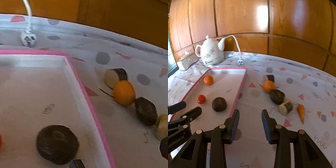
**I'd like the distance from the camera to the dark round fruit @ (x=57, y=144). Reply in plain English.**
Estimated at 17.0 centimetres.

**From where this photo was taken, how far away is the pink-rimmed tray @ (x=91, y=110)? Reply in plain English.**
About 21.9 centimetres.

**How far does the point at (x=107, y=31) lie from the point of view of this shot? Reply in plain English.**
51.2 centimetres from the camera.

**What is the depth value of the point at (x=73, y=10)? Reply in plain English.**
I'd estimate 49.1 centimetres.

**Who's farther from the camera here, the point at (x=70, y=79) or the point at (x=99, y=142)? Reply in plain English.**
Probably the point at (x=70, y=79).

